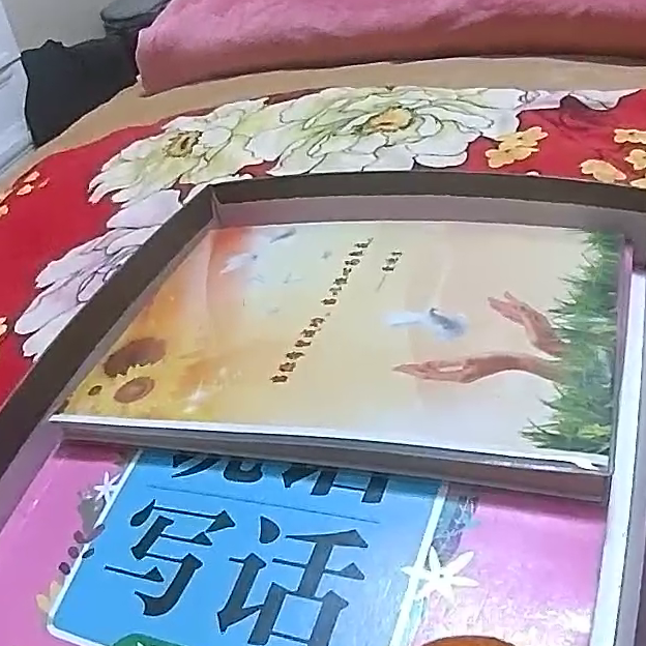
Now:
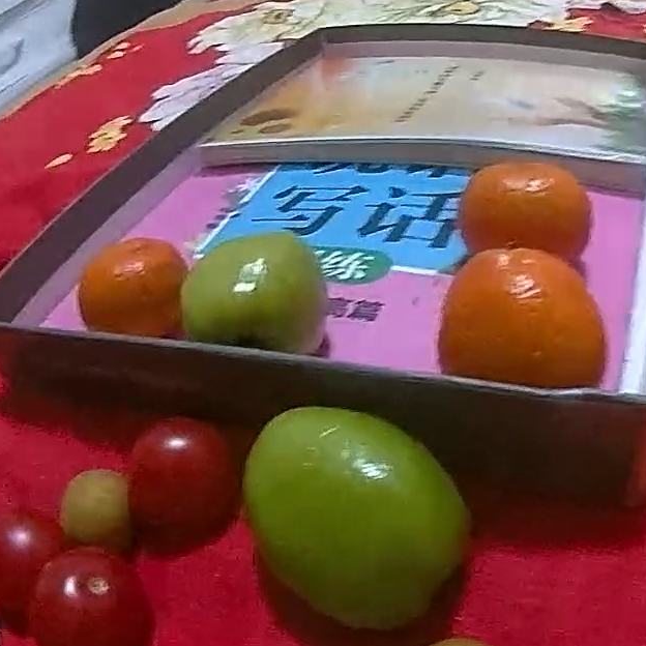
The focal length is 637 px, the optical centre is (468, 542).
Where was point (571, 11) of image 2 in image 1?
[523, 117]
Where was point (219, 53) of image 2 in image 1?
[115, 206]
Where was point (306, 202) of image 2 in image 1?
[164, 540]
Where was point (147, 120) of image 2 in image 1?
[22, 331]
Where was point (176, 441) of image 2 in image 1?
out of view
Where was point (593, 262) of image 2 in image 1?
out of view
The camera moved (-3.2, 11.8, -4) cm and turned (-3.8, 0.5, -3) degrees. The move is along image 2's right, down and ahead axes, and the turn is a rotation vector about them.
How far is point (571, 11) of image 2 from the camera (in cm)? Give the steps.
Match in image 1: (523, 117)
Lens distortion: too large to triangulate
Depth by eye ~ 34.5 cm
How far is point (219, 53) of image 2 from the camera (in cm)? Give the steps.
Match in image 1: (115, 206)
Lens distortion: too large to triangulate
Depth by eye ~ 34.3 cm
